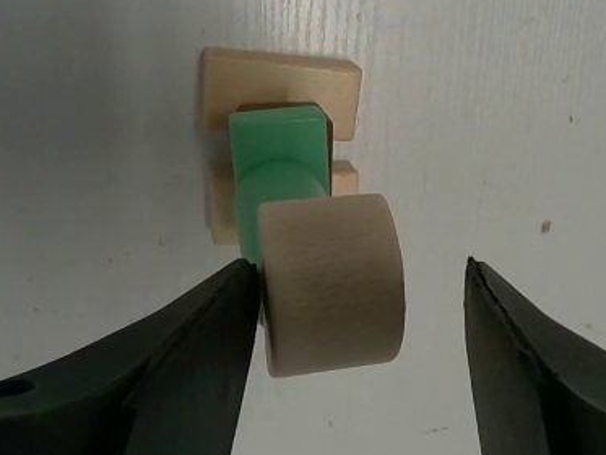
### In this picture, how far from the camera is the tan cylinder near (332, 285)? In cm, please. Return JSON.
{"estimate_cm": 13.5}

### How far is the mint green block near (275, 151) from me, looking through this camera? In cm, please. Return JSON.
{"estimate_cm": 20.6}

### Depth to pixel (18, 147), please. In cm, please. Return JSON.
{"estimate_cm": 25.1}

